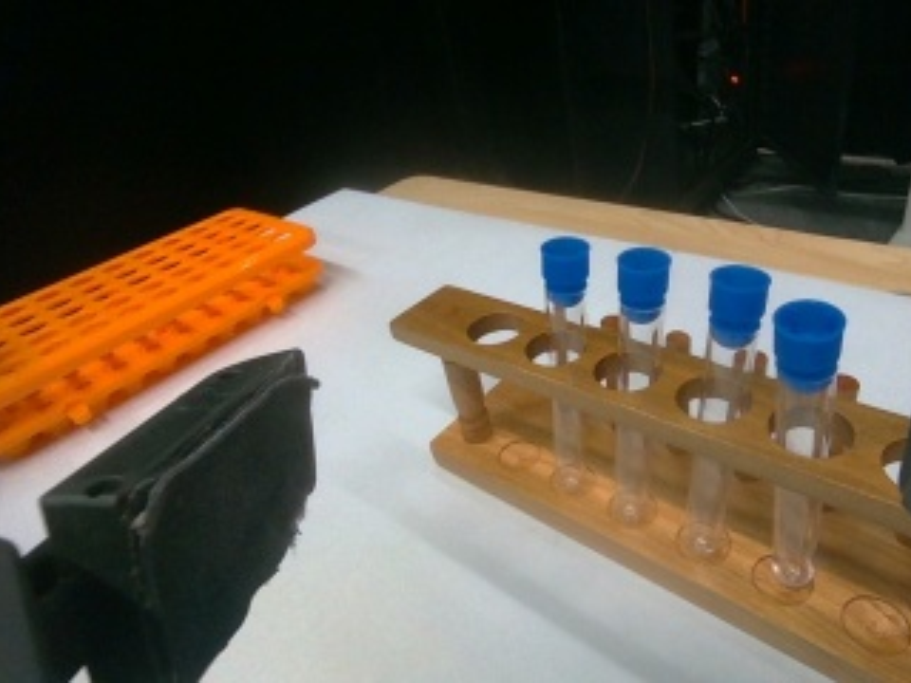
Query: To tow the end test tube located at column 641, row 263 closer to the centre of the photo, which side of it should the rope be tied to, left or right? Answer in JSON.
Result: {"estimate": "left"}
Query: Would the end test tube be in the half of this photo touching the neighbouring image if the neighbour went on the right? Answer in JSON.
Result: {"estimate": "yes"}
